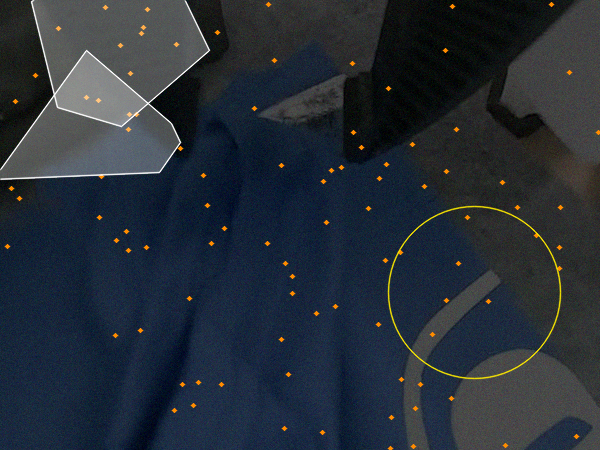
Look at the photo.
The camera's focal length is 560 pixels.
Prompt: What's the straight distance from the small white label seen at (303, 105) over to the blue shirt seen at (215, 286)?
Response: 65 mm

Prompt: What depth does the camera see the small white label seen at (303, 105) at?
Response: 182 mm

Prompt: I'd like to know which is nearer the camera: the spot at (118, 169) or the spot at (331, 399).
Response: the spot at (331, 399)

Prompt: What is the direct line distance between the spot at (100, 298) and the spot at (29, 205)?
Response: 44 mm

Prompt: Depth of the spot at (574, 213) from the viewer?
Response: 182 mm

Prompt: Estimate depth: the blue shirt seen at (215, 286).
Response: 162 mm

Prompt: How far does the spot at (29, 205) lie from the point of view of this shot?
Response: 182 mm

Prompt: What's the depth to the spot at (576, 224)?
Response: 180 mm

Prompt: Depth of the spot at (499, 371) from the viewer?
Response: 160 mm

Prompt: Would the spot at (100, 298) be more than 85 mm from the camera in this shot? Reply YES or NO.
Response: YES

